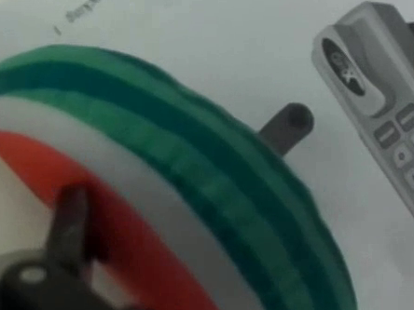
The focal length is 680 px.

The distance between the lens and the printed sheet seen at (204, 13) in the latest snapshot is 7 inches.
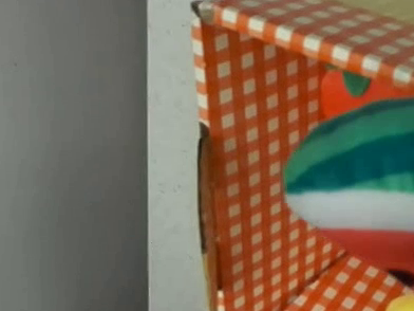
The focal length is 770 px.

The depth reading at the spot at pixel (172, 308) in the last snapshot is 23 inches.
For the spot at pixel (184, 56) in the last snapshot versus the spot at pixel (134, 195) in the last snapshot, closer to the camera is the spot at pixel (184, 56) in the last snapshot.
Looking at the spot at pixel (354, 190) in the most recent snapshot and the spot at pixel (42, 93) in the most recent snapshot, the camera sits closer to the spot at pixel (354, 190) in the most recent snapshot.
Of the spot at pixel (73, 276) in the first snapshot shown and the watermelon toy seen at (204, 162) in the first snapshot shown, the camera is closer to the spot at pixel (73, 276) in the first snapshot shown.
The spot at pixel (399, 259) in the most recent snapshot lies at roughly 6 inches from the camera.
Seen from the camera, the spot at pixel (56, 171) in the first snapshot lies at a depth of 6 inches.
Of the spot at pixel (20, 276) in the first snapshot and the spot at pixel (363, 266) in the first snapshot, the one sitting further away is the spot at pixel (363, 266) in the first snapshot.
